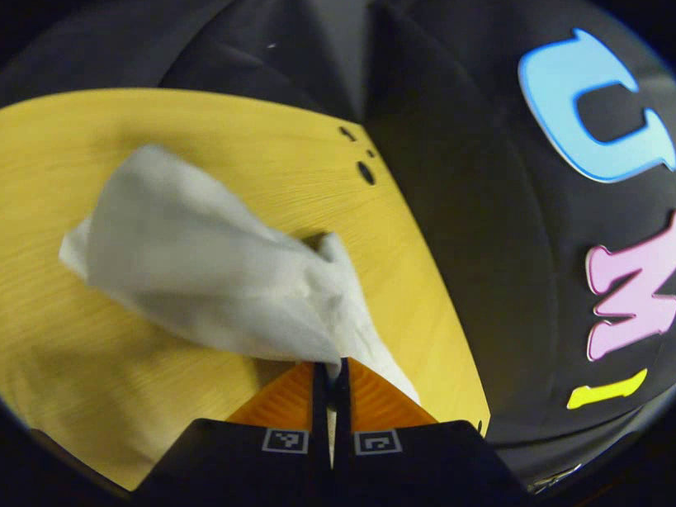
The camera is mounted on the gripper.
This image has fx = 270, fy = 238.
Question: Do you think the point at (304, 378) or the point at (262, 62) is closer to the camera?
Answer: the point at (304, 378)

